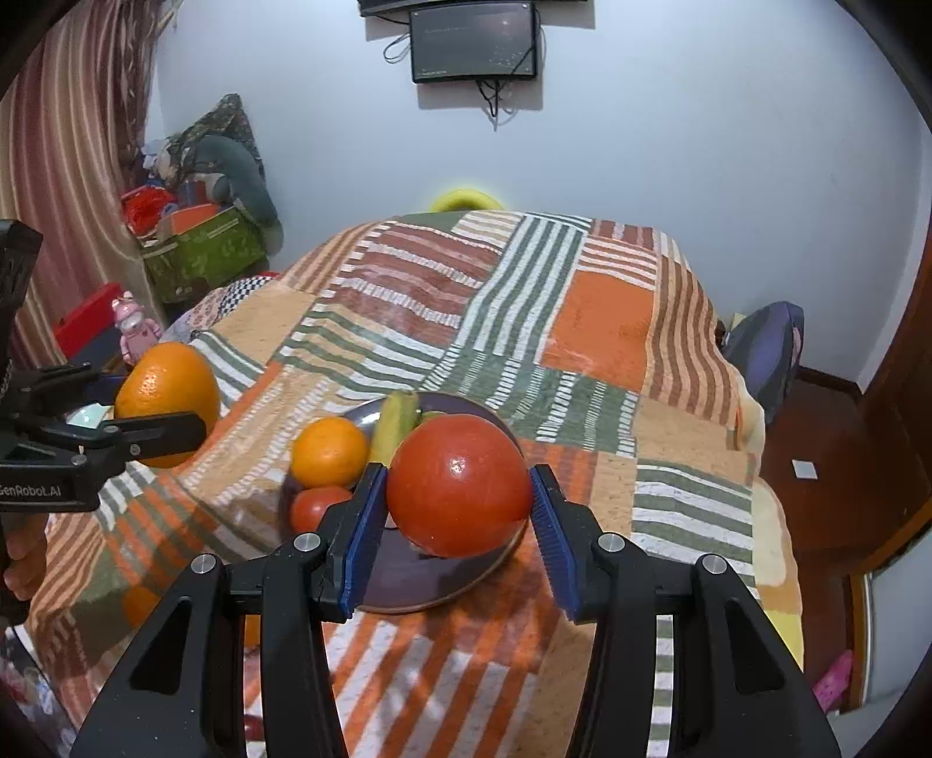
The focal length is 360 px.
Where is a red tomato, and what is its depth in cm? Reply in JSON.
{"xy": [458, 495], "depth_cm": 9.9}
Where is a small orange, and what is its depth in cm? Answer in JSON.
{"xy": [331, 451], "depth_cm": 24.4}
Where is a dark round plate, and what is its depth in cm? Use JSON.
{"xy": [409, 580], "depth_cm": 20.5}
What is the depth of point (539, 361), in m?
0.379
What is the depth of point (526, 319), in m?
0.402
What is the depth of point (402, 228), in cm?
50.1
